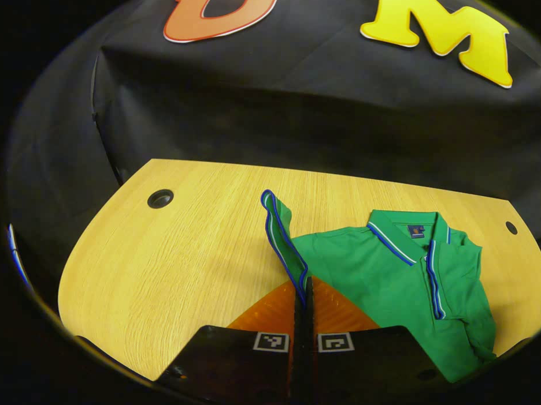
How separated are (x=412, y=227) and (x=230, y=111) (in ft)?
1.295

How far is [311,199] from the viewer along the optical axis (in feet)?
0.982

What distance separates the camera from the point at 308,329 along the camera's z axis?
0.070 metres

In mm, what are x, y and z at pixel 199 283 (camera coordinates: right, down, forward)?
(-88, 107, 189)

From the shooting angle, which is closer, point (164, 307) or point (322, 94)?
point (164, 307)

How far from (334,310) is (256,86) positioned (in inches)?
13.76

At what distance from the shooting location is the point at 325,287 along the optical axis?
117 millimetres

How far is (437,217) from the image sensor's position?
0.235m

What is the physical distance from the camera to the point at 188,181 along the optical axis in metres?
0.336

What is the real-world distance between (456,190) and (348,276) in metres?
0.547

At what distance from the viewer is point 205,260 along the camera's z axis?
21.4 cm

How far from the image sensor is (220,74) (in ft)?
0.787

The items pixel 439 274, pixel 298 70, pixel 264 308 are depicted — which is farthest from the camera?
pixel 298 70

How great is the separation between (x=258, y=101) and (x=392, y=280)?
368mm

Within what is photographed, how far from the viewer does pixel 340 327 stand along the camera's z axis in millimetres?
68

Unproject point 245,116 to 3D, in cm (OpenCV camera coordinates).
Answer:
(-5.2, -18.1, 30.9)

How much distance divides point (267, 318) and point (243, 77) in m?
0.354

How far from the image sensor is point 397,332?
4.7 centimetres

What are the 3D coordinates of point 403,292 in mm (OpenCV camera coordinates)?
(145, 117, 144)

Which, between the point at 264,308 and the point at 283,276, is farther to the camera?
the point at 283,276

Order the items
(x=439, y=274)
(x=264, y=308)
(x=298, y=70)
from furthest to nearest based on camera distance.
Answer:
(x=298, y=70)
(x=439, y=274)
(x=264, y=308)

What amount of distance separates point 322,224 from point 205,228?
169 millimetres
